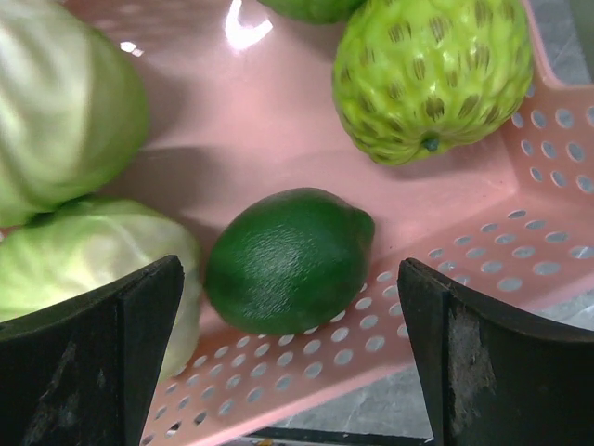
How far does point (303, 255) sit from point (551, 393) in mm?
106

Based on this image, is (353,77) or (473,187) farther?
(473,187)

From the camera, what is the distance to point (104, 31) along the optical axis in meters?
0.186

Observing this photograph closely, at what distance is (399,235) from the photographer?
8.34 inches

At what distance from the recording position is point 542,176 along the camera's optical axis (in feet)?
0.574

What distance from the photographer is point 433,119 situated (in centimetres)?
12.8

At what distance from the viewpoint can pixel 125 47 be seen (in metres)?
0.188

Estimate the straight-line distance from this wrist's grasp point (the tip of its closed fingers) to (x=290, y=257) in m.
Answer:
0.009

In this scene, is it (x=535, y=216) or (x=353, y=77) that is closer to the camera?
(x=353, y=77)

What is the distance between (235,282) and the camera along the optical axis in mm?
162

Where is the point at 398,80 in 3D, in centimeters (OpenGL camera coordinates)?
(3.2, 4.7, -12.2)

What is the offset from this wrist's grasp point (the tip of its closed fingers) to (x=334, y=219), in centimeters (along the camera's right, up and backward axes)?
(1.7, 1.7, -1.5)

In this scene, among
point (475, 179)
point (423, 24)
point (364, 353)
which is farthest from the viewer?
point (475, 179)

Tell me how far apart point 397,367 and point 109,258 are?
121mm

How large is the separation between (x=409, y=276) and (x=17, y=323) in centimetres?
11.7

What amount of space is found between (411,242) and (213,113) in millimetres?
133

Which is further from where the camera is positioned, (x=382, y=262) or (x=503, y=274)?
(x=382, y=262)

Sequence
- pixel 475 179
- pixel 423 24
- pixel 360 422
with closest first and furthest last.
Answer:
pixel 423 24 < pixel 475 179 < pixel 360 422

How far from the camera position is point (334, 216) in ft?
0.543

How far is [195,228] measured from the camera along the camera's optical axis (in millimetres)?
215

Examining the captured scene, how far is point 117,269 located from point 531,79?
173 mm

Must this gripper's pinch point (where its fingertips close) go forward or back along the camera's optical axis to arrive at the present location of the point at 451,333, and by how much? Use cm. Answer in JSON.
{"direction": "back", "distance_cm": 4.9}

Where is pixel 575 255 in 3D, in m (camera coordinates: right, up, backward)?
(0.110, -0.014, -0.146)

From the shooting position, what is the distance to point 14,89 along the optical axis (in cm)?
10.8

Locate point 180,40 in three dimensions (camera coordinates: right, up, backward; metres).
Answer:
(-0.064, 0.093, -0.187)

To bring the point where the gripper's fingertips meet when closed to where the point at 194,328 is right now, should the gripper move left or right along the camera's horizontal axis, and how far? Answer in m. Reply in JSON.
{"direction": "left", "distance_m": 0.050}

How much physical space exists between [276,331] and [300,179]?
83 mm
